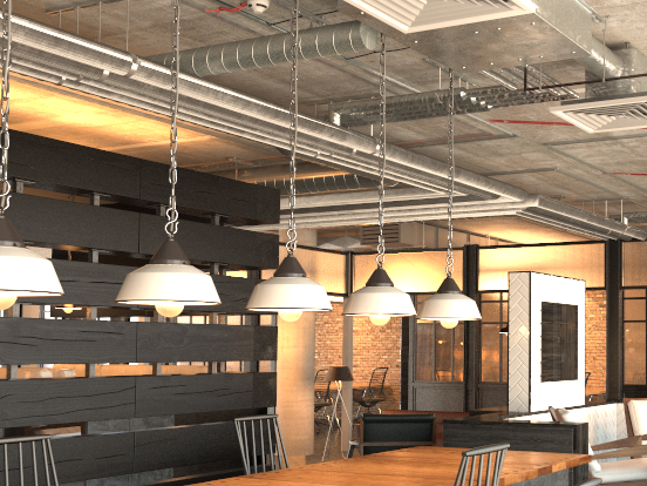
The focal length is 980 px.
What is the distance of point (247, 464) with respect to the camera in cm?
537

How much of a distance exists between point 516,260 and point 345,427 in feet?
11.1

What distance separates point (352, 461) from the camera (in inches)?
207

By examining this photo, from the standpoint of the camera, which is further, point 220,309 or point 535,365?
point 535,365

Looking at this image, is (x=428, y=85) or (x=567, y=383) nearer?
(x=428, y=85)

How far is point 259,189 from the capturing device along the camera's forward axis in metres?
8.37

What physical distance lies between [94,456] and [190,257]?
163 centimetres

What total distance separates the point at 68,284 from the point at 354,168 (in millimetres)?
2091

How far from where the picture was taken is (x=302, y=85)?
6.55 m

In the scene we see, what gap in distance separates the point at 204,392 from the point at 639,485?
3516mm

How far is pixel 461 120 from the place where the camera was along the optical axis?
723 cm

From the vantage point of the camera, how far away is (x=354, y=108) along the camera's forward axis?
621 centimetres

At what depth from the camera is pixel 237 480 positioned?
181 inches

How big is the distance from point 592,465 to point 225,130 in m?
3.94

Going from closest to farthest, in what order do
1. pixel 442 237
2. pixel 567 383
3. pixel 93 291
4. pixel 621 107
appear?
1. pixel 621 107
2. pixel 93 291
3. pixel 567 383
4. pixel 442 237

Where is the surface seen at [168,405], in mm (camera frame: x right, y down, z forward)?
(-1094, 1195, 7447)

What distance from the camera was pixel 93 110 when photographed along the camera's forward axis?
7.57 meters

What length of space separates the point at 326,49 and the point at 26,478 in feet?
11.2

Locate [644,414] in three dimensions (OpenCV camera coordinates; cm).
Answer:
(317, 170, 924)

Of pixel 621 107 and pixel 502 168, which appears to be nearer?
pixel 621 107

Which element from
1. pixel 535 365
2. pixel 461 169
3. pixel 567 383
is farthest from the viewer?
pixel 567 383

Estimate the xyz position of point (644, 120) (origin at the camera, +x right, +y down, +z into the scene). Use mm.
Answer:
(1831, -714, 5425)

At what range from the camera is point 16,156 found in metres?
6.61
